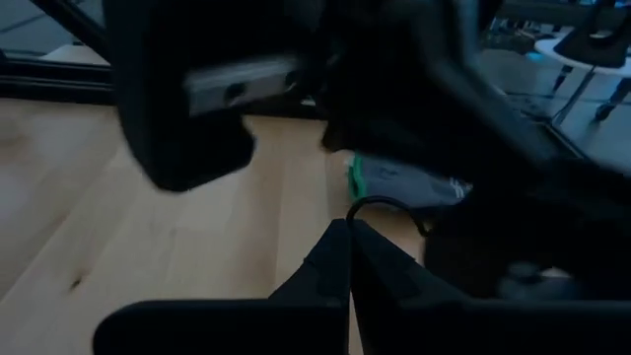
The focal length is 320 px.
### In this picture, how far from the camera is pixel (602, 101)?
248.4 cm

### Camera-wise, pixel (333, 193) or pixel (609, 119), which is closer?
pixel (333, 193)

### Report the depth value at pixel (117, 74).
6.8 cm

### What's the spatial distance between pixel (602, 101) and pixel (568, 82)?
36.3 cm

### Is the separation between pixel (79, 208) and the camera under 14 cm?
no

### Estimate depth: pixel (76, 157).
31.7 cm

### From this vantage point, how far off is pixel (568, 82)?
275.9 cm

